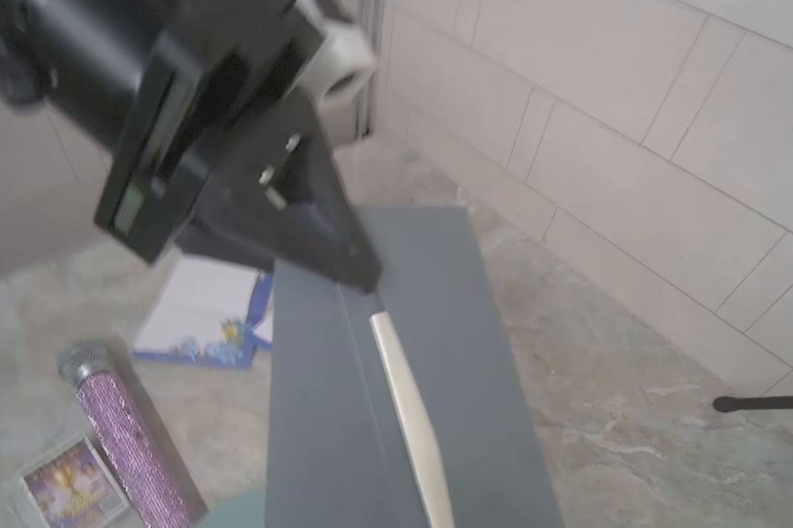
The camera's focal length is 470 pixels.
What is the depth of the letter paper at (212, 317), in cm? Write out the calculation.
Actual size ≈ 12.2 cm
Opposite edges: (155, 302), (254, 329)
Size in the image = sqrt((254 - 155)^2 + (329 - 302)^2) = 103 px
Distance from the camera = focal length * actual size / size in the image = 470 * 12.2 / 103 = 55.7 cm
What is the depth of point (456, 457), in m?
0.213
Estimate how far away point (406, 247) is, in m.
0.230
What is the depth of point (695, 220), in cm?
55.3
